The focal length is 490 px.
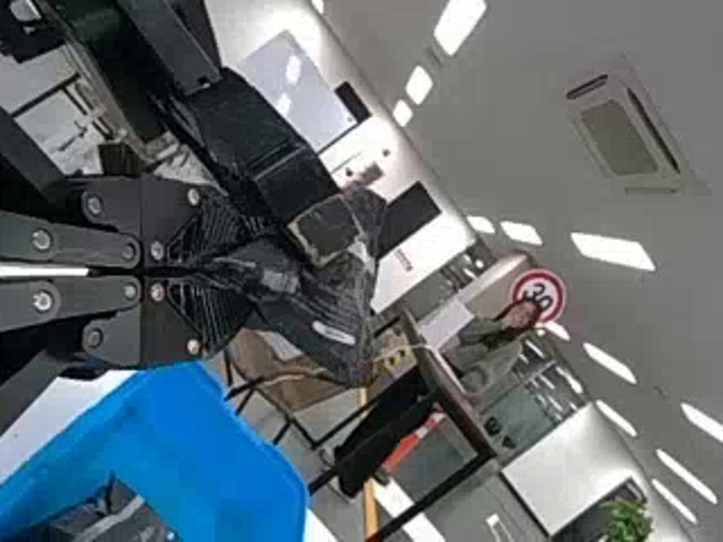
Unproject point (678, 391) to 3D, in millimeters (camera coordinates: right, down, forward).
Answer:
(2998, 1147, 4352)

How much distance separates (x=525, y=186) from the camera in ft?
14.95

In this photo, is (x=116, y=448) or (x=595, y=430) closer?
(x=116, y=448)

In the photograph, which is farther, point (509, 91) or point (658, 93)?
point (509, 91)

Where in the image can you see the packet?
[321, 301]

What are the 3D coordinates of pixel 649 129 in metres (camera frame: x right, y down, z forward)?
(1.663, -0.817, 2.672)

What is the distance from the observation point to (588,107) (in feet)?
9.90

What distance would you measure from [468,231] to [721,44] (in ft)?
16.13

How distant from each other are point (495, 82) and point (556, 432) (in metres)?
4.90

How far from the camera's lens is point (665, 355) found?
414.9 cm

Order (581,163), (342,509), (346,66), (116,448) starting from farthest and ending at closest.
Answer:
(346,66), (581,163), (342,509), (116,448)

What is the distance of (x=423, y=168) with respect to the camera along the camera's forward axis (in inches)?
268.00

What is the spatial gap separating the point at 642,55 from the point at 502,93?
1516mm

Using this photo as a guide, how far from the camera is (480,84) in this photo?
13.410ft

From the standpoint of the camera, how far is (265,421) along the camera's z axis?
9.256ft

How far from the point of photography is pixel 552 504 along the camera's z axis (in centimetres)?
623.8

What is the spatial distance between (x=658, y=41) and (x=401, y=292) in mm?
4923

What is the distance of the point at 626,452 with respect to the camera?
6346mm
